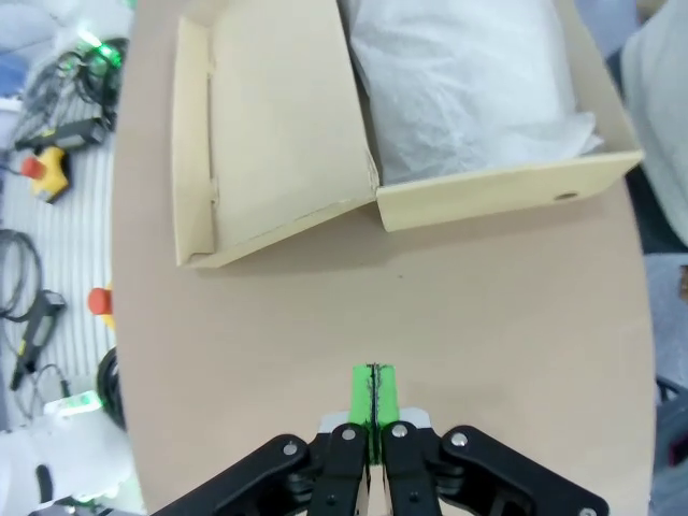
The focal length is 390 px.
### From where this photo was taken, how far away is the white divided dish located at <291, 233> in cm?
This photo doesn't show any white divided dish.

### What's the range from the camera to the red button located at <30, 167> in cm?
About 51.9 cm.

### How far back from the lens is the box located at <484, 194> in cm?
Approximately 27.8 cm.

